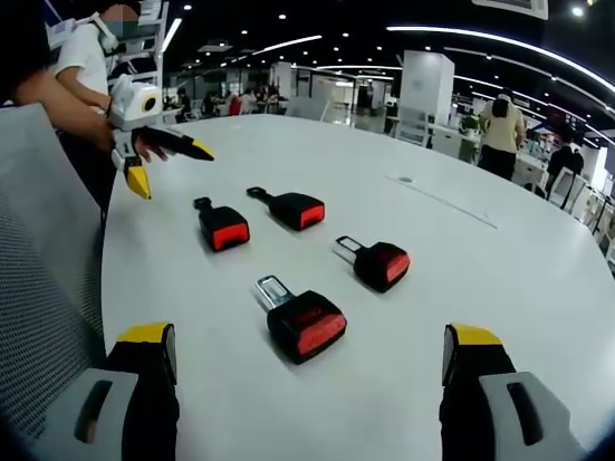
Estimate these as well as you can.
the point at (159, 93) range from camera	0.257 metres
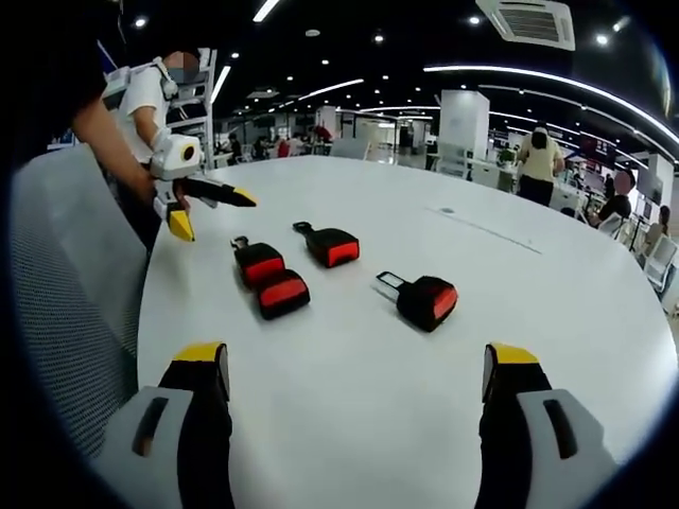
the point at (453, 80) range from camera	3.710 metres
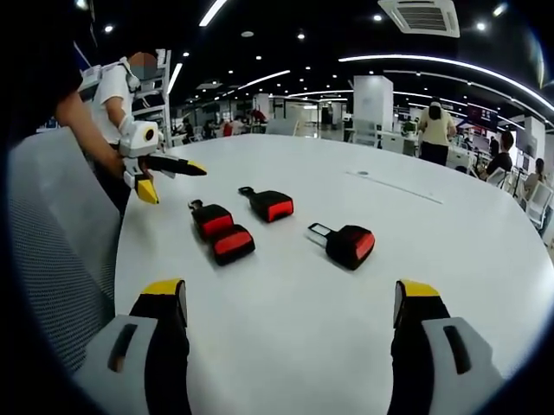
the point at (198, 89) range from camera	5.064 metres
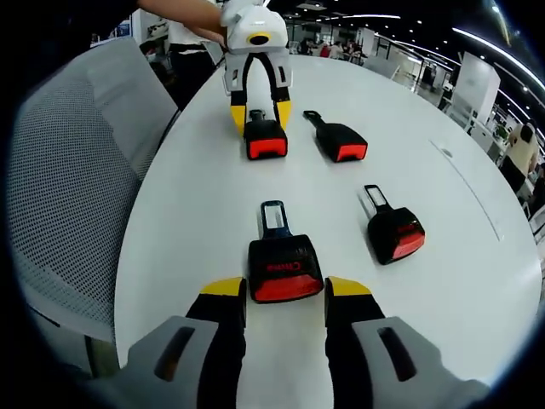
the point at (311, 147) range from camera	0.251 metres
